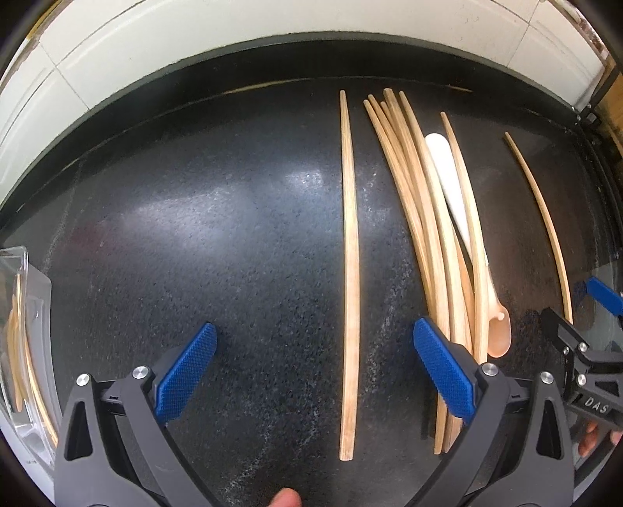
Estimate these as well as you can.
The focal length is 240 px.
Query: what is distance of the spot at <376, 421> to the camera
I need it in millimetres. No need to be exact.
Result: 91 mm.
Query: distance camera the black counter at <194, 234>
I need it in millimetres. No need to be exact.
Result: 118 mm.
Query: Need depth of the lone chopstick at <349, 273> from the camera. I need it in millimetres. No need to be exact.
Result: 108 mm.
Query: What depth does the camera see the spot at <321, 386> at, in millimetres? No need to be exact.
Result: 97 mm.
Query: Taking depth into account, what's the distance between the lone chopstick at <349, 273> and the black counter at <194, 234>, in millimetres? No need to be exact.
Result: 83 mm.
Query: Report the depth value at the spot at <500, 278>. I need it in millimetres. No need to be exact.
Result: 104 mm.
